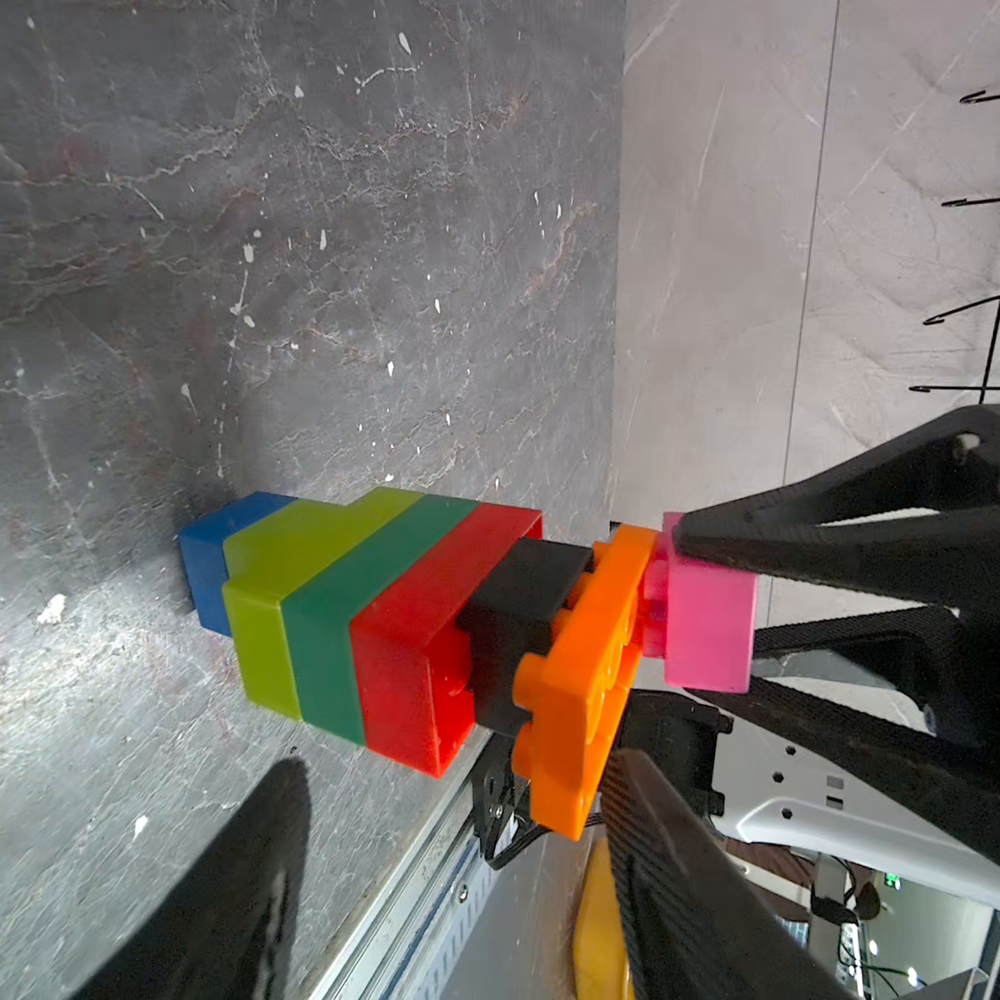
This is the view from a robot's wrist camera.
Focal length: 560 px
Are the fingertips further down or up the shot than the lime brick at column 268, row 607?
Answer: Down.
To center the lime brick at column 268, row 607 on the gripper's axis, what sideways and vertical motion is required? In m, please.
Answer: 0.043 m to the left, 0.007 m up.
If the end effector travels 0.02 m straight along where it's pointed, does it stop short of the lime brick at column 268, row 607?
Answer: Yes.
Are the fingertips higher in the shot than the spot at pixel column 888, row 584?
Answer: No.
